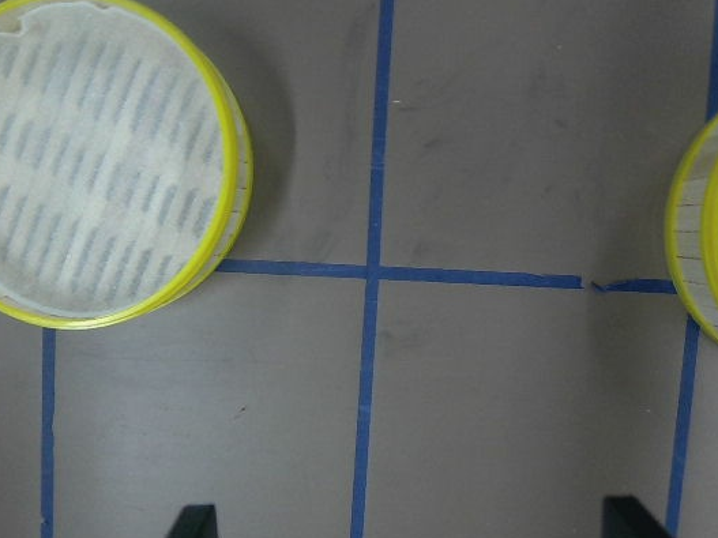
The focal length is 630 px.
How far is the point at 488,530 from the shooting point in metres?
0.476

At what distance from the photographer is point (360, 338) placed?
470mm

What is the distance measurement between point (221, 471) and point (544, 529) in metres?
0.250

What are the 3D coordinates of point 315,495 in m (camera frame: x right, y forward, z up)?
(-0.033, 0.480, -0.173)

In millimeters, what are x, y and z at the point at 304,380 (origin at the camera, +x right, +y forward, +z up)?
(-41, 474, -84)

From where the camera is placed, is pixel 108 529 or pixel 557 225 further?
pixel 108 529

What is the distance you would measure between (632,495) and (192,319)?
1.170 ft

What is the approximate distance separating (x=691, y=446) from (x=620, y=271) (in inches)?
5.60

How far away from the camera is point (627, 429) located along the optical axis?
0.466m

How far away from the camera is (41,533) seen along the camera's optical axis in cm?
49.2

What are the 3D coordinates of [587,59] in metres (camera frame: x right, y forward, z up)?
(0.162, 0.447, 0.149)

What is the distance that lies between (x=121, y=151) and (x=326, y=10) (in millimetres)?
175

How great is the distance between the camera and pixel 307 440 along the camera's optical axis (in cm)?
47.7

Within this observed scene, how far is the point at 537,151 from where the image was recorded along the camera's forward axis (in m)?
0.454

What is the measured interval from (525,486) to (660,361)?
13.7 centimetres

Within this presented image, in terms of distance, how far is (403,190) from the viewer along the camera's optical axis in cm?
46.0

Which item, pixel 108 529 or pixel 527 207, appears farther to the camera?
pixel 108 529

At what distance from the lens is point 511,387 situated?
18.40 inches

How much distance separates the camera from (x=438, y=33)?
0.450 meters

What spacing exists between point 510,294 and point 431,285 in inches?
2.30
